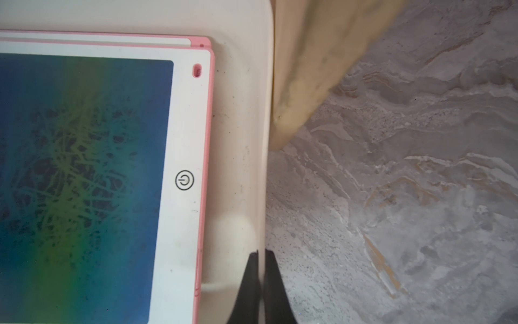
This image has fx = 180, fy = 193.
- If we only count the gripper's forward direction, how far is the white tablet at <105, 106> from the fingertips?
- 5.9 centimetres
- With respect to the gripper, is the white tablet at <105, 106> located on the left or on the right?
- left
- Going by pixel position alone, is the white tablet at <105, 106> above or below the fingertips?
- above
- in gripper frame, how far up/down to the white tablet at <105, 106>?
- 6.4 centimetres up
